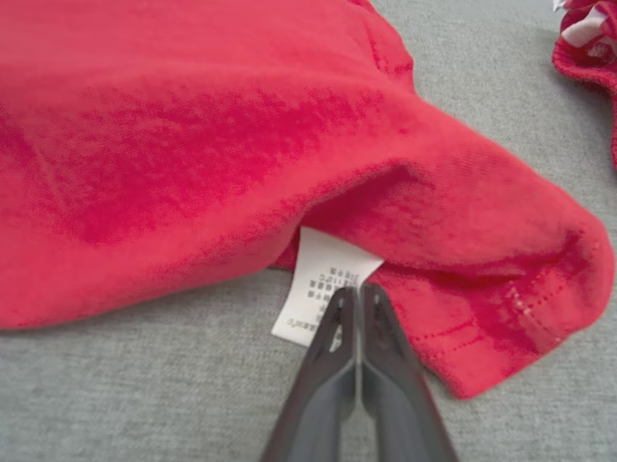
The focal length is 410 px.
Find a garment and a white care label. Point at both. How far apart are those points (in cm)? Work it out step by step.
Garment: at (143, 134), depth ~ 9.6 cm
White care label: at (318, 286), depth ~ 11.0 cm
Gap in the image plane ~ 5.5 cm
Depth gap = 11.0 - 9.6 = 1.4 cm
Distance = sqrt(gap in the image plane**2 + depth gap**2) = sqrt(5.5**2 + 1.4**2) = 5.7 cm
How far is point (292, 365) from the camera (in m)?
0.102
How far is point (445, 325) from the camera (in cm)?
10.7
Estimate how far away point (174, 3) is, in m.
0.135
